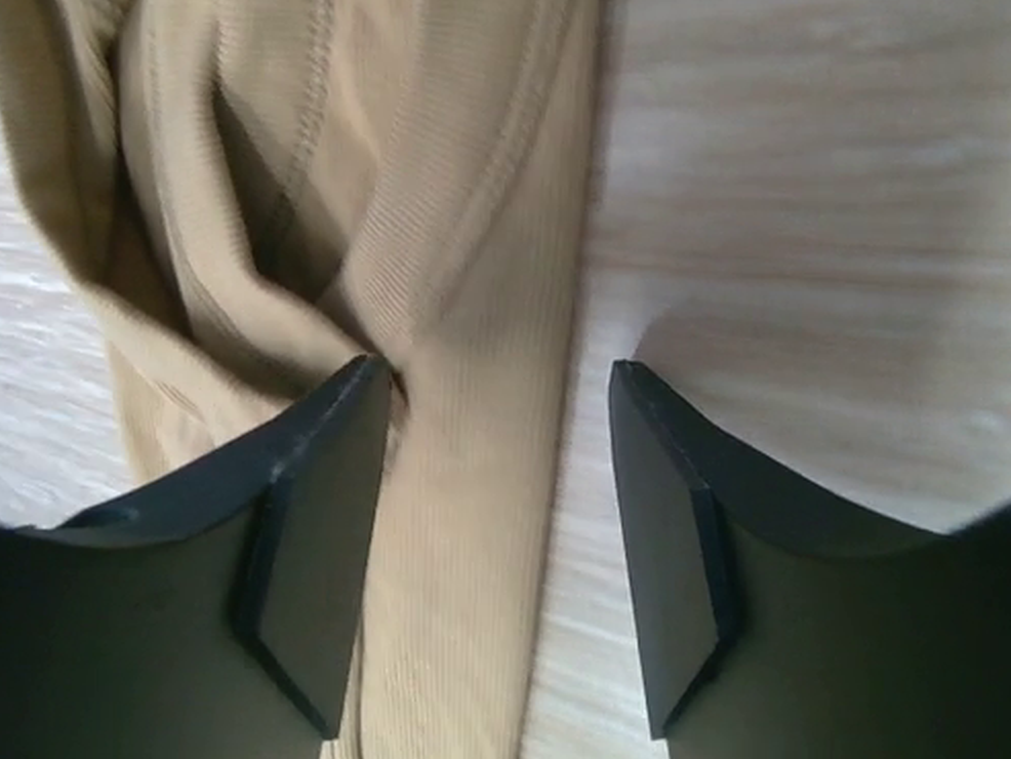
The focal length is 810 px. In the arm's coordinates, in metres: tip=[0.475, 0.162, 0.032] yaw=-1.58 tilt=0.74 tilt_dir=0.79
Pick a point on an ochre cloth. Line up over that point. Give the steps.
Ochre cloth: pixel (281, 17)
Where the gripper would land: (523, 350)
Offset right in the picture ≈ -0.053 m
Offset up in the picture ≈ 0.061 m
Picture right, in the arm's axes = (cos(yaw), sin(yaw)) = (cos(-1.58), sin(-1.58)) = (-0.009, -1.000)
Picture up, in the arm's axes = (-sin(yaw), cos(yaw)) = (1.000, -0.009)
Move = offset right × picture right + offset up × picture up = -0.053 × (-0.009, -1.000) + 0.061 × (1.000, -0.009) = (0.061, 0.052) m
Target = tip + move = (0.475, 0.162) + (0.061, 0.052) = (0.536, 0.214) m
Length of the move = √(0.061² + 0.052²) = 0.080 m
Lined up already (within 0.02 m)? 0.080 ≥ 0.02, so no
